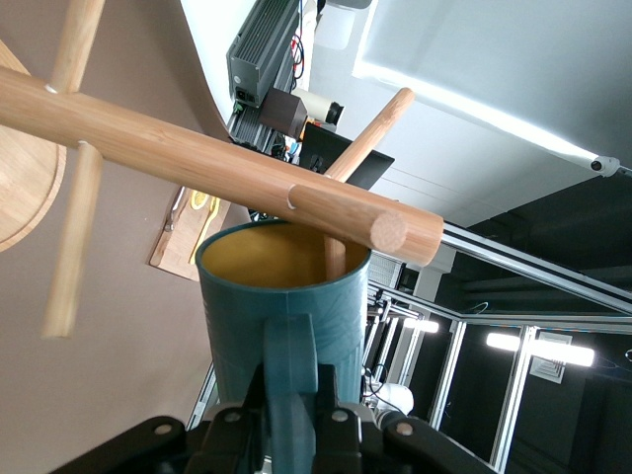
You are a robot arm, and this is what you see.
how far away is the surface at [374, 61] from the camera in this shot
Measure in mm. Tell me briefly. It's about 3035 millimetres away.
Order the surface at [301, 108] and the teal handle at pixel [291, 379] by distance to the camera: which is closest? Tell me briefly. the teal handle at pixel [291, 379]
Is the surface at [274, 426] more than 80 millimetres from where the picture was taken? yes
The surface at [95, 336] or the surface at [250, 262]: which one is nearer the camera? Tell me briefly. Should be the surface at [250, 262].
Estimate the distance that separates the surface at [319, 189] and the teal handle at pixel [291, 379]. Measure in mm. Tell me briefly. Looks like 76 millimetres.
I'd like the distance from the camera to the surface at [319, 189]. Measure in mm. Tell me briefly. Roughly 161 millimetres.
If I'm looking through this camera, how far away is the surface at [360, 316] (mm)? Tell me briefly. Roughly 168 millimetres.
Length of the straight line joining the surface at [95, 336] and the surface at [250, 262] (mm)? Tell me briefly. roughly 465 millimetres
